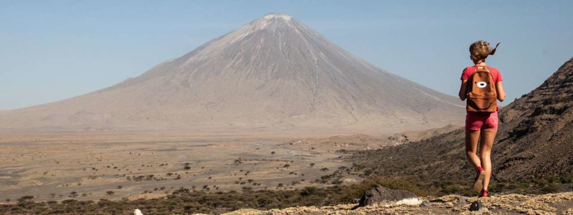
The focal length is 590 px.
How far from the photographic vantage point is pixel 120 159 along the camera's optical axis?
2491 inches

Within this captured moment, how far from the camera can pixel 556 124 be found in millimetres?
32688

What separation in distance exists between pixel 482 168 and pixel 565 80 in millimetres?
45655

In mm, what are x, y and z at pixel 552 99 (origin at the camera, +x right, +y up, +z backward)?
(18429, 582, -41000)

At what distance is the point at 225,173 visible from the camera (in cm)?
4794

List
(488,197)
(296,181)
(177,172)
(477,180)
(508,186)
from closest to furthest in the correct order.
(477,180)
(488,197)
(508,186)
(296,181)
(177,172)

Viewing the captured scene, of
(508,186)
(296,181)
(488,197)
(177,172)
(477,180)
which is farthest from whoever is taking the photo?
(177,172)

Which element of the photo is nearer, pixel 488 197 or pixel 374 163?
pixel 488 197

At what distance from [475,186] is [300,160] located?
5311 cm

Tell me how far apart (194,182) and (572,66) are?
33.0 meters

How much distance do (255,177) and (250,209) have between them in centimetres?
3027

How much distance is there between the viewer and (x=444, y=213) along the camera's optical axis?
878cm

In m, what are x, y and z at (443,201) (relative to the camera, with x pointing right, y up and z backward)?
(2.65, -1.58, -9.99)

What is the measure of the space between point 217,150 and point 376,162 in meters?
27.4

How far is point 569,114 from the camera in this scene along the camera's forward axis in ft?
108

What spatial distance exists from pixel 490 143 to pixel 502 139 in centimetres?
3472

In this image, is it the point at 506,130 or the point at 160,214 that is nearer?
the point at 160,214

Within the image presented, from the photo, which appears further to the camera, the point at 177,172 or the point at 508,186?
the point at 177,172

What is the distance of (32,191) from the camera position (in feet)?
126

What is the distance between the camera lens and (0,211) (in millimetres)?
27719

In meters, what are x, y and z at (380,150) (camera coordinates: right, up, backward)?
(10.66, -4.89, -67.19)

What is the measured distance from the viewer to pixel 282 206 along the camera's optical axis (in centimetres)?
2534

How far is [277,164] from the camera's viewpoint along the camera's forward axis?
55375mm
